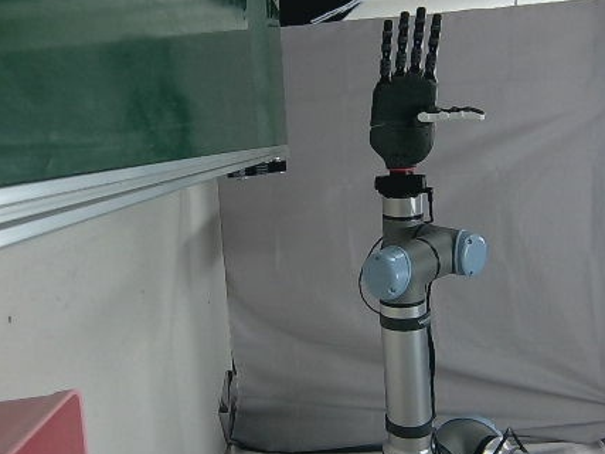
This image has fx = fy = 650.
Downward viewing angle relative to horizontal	4°
